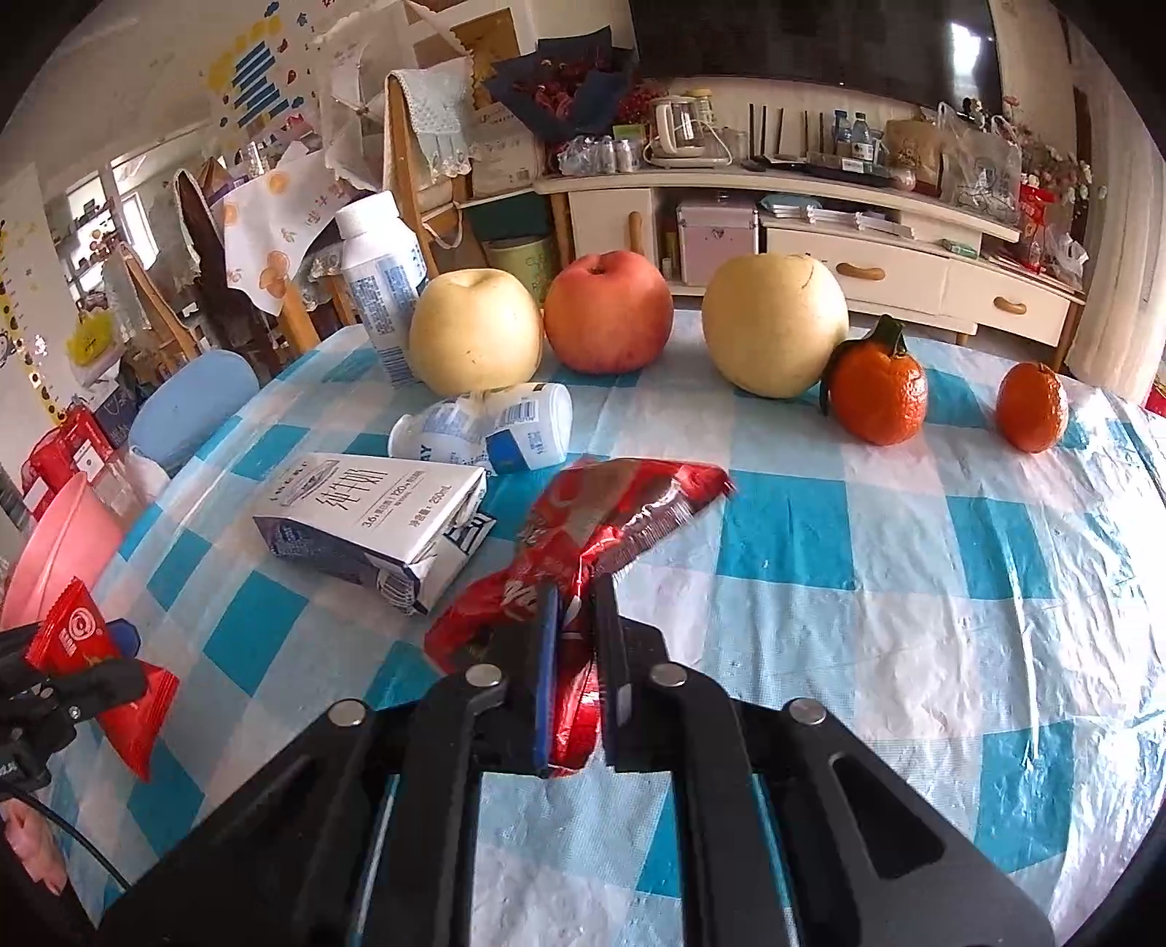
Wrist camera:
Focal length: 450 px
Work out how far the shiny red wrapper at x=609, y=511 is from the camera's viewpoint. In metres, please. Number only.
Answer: 0.138
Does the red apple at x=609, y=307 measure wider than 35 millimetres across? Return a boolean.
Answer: true
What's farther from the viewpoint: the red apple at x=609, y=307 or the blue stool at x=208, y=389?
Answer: blue stool
